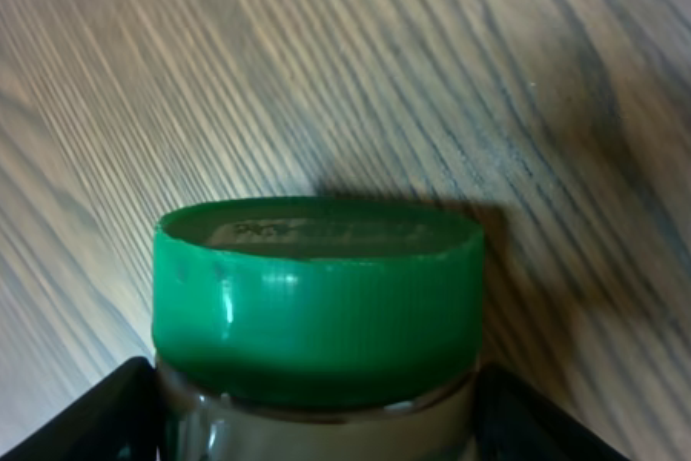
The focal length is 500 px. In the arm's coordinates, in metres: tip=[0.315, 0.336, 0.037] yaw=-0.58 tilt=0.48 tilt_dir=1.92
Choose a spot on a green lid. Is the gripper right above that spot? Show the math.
Green lid: pixel (320, 289)
Going straight down, the gripper lands at: (329, 387)
Offset right in the image ≈ 0.005 m
Offset up in the image ≈ 0.025 m
Image right, in the arm's axes = (cos(yaw), sin(yaw)) = (cos(-0.58), sin(-0.58)) = (0.836, -0.548)
Image up, in the arm's axes = (-sin(yaw), cos(yaw)) = (0.548, 0.836)
Move = offset right · image right + offset up · image up = 0.005 · (0.836, -0.548) + 0.025 · (0.548, 0.836) = (0.018, 0.018) m
Goal = tip + move = (0.315, 0.336) + (0.018, 0.018) = (0.333, 0.354) m
Length of the move = √(0.018² + 0.018²) = 0.025 m
Lined up (within 0.02 m)? 0.025 ≥ 0.02, so no
